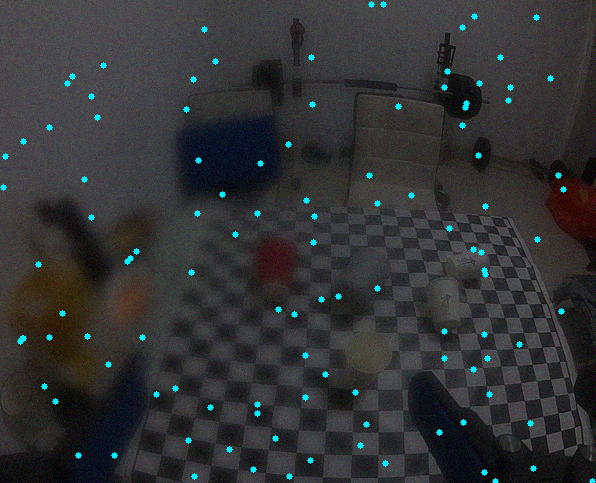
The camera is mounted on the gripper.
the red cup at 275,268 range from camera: 64.4 cm.
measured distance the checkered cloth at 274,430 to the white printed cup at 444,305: 38.5 cm.
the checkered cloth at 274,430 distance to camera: 47.3 cm.
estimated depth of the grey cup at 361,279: 60.8 cm.
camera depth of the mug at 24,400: 40.5 cm.
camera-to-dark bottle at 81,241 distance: 56.5 cm.
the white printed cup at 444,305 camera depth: 58.4 cm.
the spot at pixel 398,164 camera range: 145.4 cm.
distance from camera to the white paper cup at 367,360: 48.3 cm.
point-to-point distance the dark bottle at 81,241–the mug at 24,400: 34.2 cm.
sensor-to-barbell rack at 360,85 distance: 194.4 cm.
